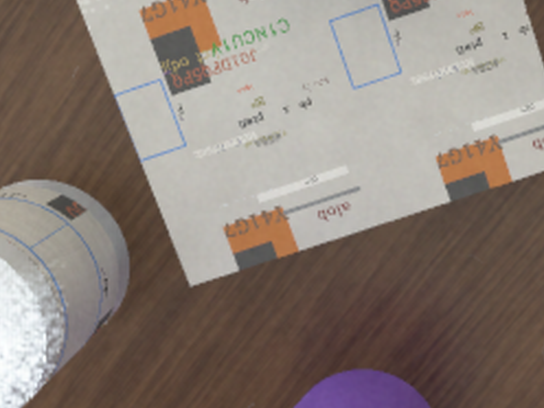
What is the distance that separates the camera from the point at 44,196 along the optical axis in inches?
17.35

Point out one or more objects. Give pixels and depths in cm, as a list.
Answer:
- book (297, 44): 41.0 cm

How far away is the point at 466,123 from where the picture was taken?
0.406 m

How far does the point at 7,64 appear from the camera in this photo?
1.505 ft

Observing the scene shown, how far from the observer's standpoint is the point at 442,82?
1.327 ft
